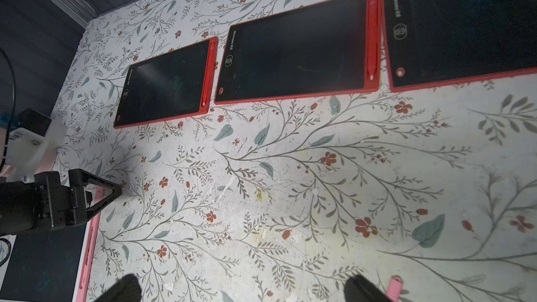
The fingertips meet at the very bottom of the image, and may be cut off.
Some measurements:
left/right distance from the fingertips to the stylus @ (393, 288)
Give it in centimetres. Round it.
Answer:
right: 13
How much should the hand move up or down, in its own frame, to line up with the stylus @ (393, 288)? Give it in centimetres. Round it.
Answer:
down: 9
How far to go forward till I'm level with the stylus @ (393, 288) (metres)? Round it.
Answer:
0.06
